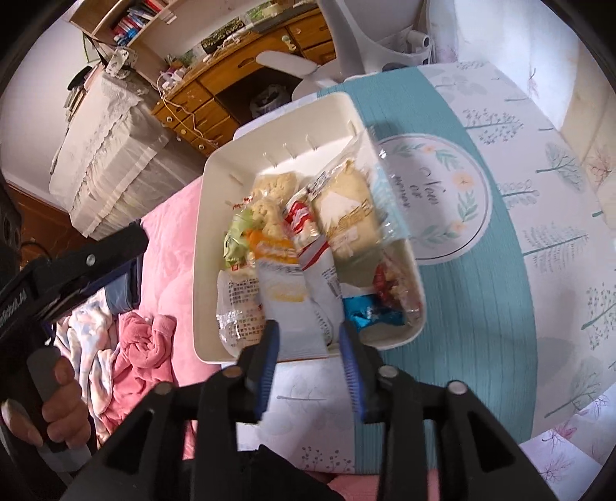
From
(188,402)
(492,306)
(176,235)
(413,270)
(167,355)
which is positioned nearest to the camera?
(188,402)

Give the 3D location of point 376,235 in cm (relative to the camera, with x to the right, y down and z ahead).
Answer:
(6.1, -2.7, 20.7)

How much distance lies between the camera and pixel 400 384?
0.222 ft

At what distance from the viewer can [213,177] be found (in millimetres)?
345

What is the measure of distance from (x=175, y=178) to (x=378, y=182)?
58.78 inches

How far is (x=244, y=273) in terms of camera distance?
282 mm

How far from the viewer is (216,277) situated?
0.995 ft

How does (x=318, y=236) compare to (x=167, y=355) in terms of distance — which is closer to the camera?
(x=318, y=236)

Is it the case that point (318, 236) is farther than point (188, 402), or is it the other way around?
point (318, 236)

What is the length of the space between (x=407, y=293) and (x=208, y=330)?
0.748ft

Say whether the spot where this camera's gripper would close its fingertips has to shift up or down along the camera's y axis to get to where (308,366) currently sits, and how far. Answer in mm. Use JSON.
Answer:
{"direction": "down", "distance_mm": 88}

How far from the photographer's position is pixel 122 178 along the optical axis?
1122 mm

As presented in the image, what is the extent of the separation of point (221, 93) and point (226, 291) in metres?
1.263

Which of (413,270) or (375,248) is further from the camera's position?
(375,248)

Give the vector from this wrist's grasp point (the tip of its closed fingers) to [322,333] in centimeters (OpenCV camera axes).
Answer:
(1.0, 2.1, 6.5)

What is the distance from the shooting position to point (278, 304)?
0.193 metres

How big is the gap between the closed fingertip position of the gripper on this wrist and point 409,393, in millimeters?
74

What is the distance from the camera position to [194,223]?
65.7cm

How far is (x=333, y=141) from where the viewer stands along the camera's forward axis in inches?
13.52

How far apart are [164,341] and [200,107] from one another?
3.750ft

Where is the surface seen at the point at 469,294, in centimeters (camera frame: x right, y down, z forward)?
(17.9, 3.3, 21.8)

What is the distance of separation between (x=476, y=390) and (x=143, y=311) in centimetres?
94.3

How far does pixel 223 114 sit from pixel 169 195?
2.371 ft

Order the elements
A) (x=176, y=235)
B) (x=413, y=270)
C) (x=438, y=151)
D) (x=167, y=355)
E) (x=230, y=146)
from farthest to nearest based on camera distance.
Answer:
(x=176, y=235)
(x=167, y=355)
(x=230, y=146)
(x=438, y=151)
(x=413, y=270)

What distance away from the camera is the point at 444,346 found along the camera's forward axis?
8.51 inches

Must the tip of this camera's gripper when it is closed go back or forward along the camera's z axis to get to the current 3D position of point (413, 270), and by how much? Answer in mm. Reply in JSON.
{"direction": "forward", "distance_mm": 42}

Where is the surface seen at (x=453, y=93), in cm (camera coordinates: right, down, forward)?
(26.1, -31.1, 28.0)
